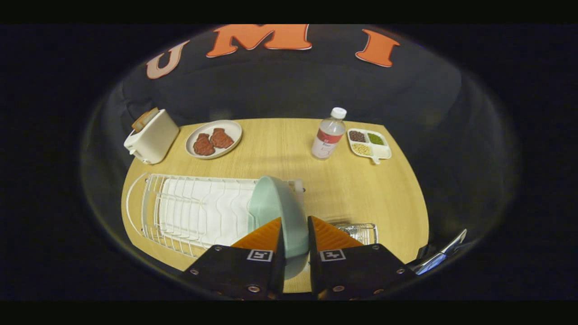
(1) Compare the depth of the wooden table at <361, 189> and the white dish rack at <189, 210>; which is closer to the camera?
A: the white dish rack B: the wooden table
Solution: A
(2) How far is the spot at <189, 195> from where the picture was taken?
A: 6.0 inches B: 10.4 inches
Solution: B
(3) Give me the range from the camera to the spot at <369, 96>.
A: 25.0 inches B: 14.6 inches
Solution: B
